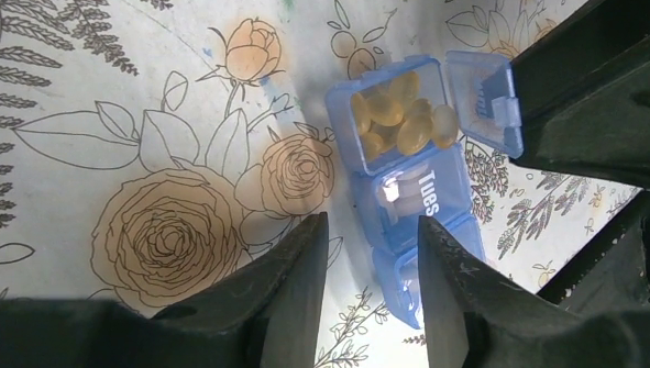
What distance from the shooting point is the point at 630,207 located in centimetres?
29.3

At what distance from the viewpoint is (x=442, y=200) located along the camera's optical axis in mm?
158

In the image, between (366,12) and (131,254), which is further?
(366,12)

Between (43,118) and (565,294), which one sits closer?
(43,118)

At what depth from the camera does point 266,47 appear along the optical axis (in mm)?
140

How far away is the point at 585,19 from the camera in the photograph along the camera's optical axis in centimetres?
14.3

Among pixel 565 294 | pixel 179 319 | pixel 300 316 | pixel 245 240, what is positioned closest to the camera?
pixel 179 319

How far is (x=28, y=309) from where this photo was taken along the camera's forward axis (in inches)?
1.47

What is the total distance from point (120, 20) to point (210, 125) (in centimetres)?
3.4

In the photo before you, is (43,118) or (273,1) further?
(273,1)

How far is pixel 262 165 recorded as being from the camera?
14.4cm

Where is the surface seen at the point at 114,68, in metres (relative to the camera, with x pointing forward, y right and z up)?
(0.120, -0.051, 0.028)

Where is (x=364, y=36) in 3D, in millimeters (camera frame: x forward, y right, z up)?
(158, 14, 50)

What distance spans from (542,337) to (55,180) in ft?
0.367

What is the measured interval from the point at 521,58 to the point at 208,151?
105 millimetres

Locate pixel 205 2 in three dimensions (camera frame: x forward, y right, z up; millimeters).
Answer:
(129, -32, 49)

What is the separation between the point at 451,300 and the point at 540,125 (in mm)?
62

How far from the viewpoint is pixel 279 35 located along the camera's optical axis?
0.465ft

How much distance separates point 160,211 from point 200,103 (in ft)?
0.101

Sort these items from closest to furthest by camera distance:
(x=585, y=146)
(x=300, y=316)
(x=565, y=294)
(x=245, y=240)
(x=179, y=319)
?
(x=179, y=319), (x=300, y=316), (x=585, y=146), (x=245, y=240), (x=565, y=294)

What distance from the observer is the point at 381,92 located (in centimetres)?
13.8

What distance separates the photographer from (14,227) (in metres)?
0.114
